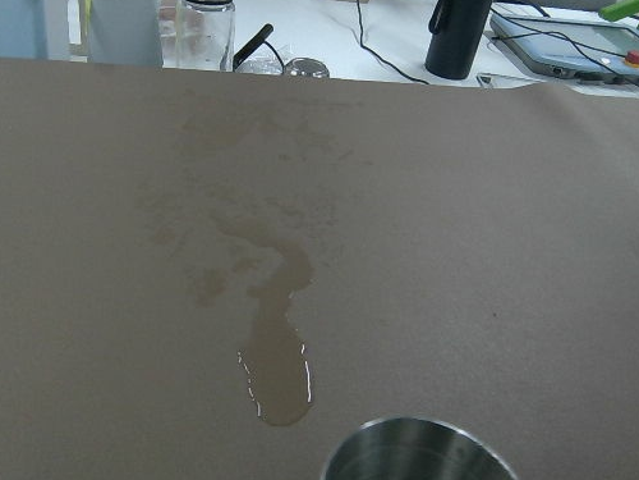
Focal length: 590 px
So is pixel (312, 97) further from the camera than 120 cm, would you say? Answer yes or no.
no
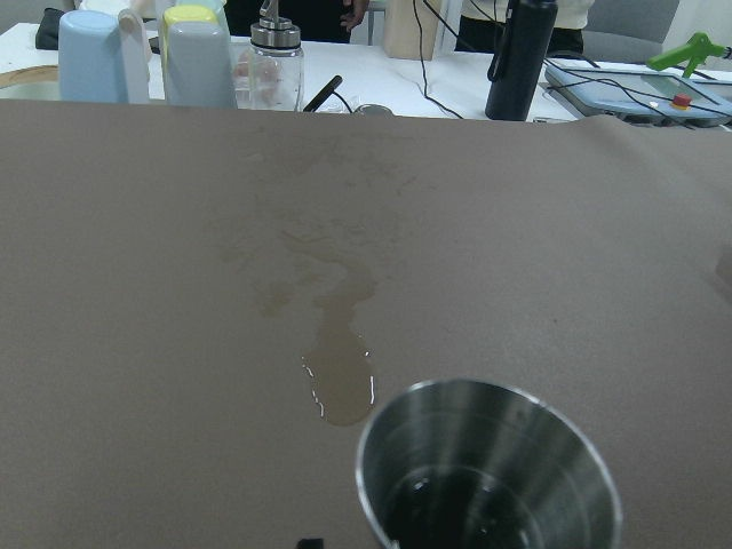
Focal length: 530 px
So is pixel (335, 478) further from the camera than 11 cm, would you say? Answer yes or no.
yes
